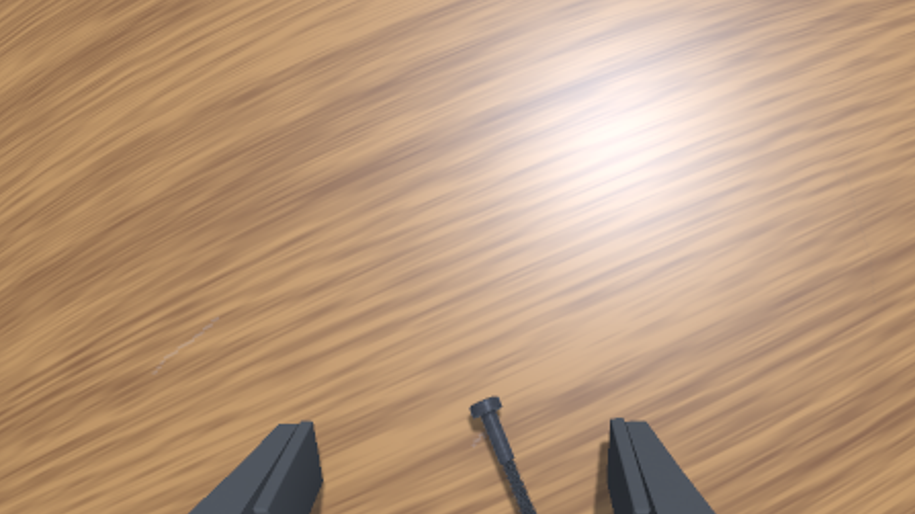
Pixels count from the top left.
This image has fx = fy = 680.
What is the depth gap between the gripper fingertips and the spot at [721, 158], along the approach direction only?
0.034 meters.
vertical offset of the bolt located at [506, 459] from the tool axis in the tool frame?
0.001 meters down.
Determine the left-right offset of the bolt located at [506, 459] from the fingertips.
0.008 meters to the right.
